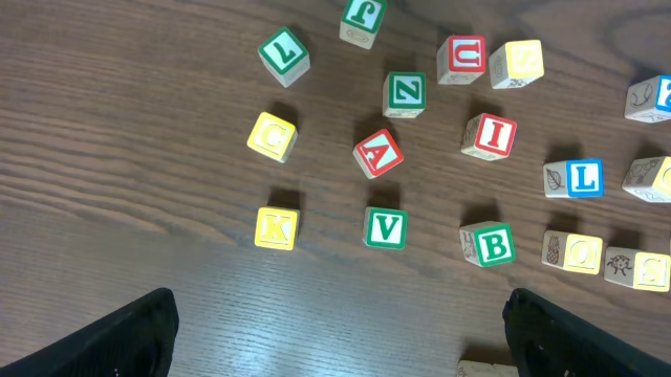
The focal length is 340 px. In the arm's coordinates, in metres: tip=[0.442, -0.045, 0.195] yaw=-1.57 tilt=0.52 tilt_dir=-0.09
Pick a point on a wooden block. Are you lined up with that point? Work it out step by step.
Wooden block: pixel (274, 136)
Where the gripper would land: (323, 241)
Gap right in the image ≈ -0.040 m
Gap up in the image ≈ 0.084 m
Image right, in the arm's axes = (cos(yaw), sin(yaw)) = (cos(-1.57), sin(-1.57)) = (0.001, -1.000)
Image up, in the arm's axes = (-sin(yaw), cos(yaw)) = (1.000, 0.001)
Move = gap right × image right + gap up × image up = -0.040 × (0.001, -1.000) + 0.084 × (1.000, 0.001) = (0.084, 0.040) m
Target = tip + move = (0.442, -0.045) + (0.084, 0.040) = (0.526, -0.005) m
Distance to move = √(0.084² + 0.040²) = 0.093 m
Lined up (within 0.02 m)? 0.093 ≥ 0.02, so no
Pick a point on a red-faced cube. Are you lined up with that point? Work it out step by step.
Red-faced cube: pixel (379, 155)
Where the gripper would land: (323, 241)
Gap right in the image ≈ 0.042 m
Gap up in the image ≈ 0.071 m
Image right, in the arm's axes = (cos(yaw), sin(yaw)) = (cos(-1.57), sin(-1.57)) = (0.001, -1.000)
Image up, in the arm's axes = (-sin(yaw), cos(yaw)) = (1.000, 0.001)
Move = gap right × image right + gap up × image up = 0.042 × (0.001, -1.000) + 0.071 × (1.000, 0.001) = (0.071, -0.042) m
Target = tip + move = (0.442, -0.045) + (0.071, -0.042) = (0.513, -0.087) m
Distance to move = √(0.071² + (-0.042)²) = 0.082 m
Lined up (within 0.02 m)? 0.082 ≥ 0.02, so no
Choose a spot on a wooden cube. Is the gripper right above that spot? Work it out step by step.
Wooden cube: pixel (648, 93)
Where the gripper would land: (323, 241)
Gap right in the image ≈ 0.273 m
Gap up in the image ≈ 0.130 m
Image right, in the arm's axes = (cos(yaw), sin(yaw)) = (cos(-1.57), sin(-1.57)) = (0.001, -1.000)
Image up, in the arm's axes = (-sin(yaw), cos(yaw)) = (1.000, 0.001)
Move = gap right × image right + gap up × image up = 0.273 × (0.001, -1.000) + 0.130 × (1.000, 0.001) = (0.130, -0.273) m
Target = tip + move = (0.442, -0.045) + (0.130, -0.273) = (0.572, -0.318) m
Distance to move = √(0.130² + (-0.273)²) = 0.302 m
Lined up (within 0.02 m)? 0.302 ≥ 0.02, so no
